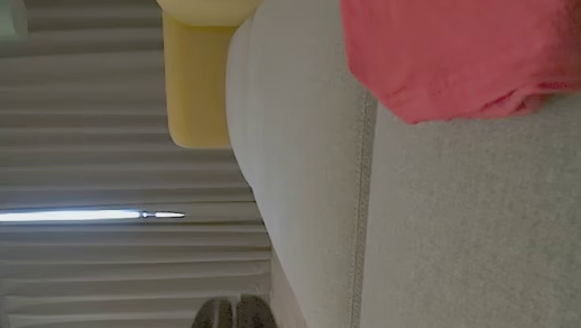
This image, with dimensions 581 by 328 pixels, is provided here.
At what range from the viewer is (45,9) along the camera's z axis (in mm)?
3441

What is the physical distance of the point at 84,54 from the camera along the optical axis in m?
3.517

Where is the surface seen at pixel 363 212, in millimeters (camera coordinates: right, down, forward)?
(75, 51, 583)

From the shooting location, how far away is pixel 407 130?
12.65 inches

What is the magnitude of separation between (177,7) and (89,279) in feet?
8.070

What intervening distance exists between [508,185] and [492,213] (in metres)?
0.014

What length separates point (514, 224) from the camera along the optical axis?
0.683 feet

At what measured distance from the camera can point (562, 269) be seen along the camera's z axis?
18.0 centimetres

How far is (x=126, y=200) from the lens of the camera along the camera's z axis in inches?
145.79

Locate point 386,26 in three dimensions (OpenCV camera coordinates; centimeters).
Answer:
(3.8, -5.4, 24.2)

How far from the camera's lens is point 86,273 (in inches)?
147.40

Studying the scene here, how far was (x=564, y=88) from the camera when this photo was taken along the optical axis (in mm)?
149

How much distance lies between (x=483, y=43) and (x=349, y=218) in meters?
0.421

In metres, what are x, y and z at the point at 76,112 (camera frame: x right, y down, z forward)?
(-1.379, -0.334, 3.561)

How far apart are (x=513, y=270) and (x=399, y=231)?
11.8 centimetres

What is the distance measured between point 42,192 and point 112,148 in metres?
0.573

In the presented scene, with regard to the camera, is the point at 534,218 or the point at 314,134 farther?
the point at 314,134

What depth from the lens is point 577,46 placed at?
0.146m

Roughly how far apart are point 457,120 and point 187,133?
2.676 m
